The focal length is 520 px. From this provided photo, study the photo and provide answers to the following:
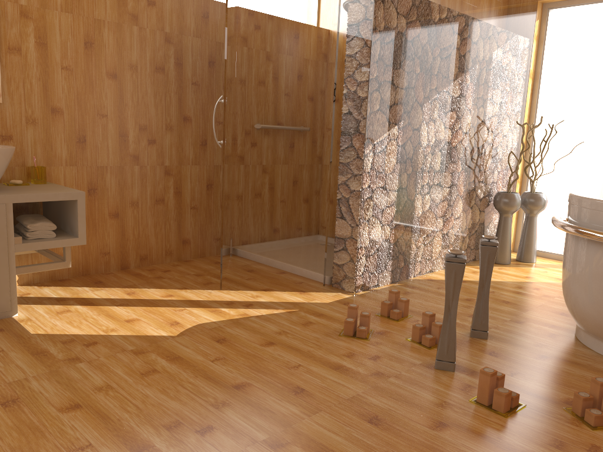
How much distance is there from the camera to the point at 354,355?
2.17 metres

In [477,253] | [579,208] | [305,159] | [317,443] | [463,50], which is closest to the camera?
[317,443]

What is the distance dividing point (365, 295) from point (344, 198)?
0.57m

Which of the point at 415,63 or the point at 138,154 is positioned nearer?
the point at 415,63

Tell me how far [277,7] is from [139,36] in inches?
51.4

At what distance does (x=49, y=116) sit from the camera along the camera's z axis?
2868 millimetres

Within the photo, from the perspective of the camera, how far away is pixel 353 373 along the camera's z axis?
2.01 m

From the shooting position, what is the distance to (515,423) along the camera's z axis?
1.70 metres

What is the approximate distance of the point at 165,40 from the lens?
3.27 m

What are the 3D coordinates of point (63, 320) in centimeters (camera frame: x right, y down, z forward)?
(-110, 44, 241)

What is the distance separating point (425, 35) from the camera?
3074mm

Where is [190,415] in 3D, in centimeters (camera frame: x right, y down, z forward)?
(-35, 60, 166)

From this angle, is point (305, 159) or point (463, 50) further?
point (305, 159)

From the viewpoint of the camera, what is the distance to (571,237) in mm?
2322

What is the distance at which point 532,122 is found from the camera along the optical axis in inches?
167

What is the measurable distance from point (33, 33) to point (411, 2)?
6.74 ft

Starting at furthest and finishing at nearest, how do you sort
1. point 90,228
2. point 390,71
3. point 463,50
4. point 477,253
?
point 477,253
point 463,50
point 90,228
point 390,71

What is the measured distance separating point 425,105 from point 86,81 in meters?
2.00

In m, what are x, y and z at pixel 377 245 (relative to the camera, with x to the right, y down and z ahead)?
(0.45, 0.12, 3.07)

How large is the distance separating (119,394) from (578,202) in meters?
2.00

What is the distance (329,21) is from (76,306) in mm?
2973

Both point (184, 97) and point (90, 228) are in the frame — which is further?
point (184, 97)

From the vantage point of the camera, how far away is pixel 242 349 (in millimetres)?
2180
